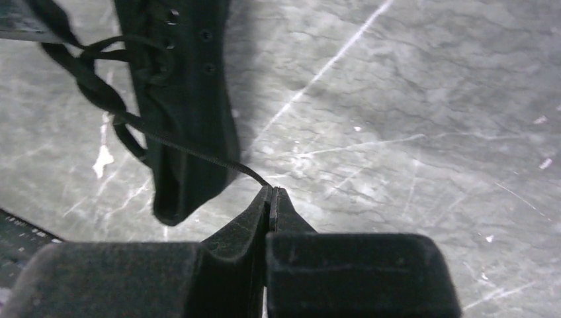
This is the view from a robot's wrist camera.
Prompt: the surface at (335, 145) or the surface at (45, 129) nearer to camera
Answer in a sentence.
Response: I'd say the surface at (335, 145).

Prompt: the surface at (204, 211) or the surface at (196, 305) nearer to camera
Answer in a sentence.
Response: I'd say the surface at (196, 305).

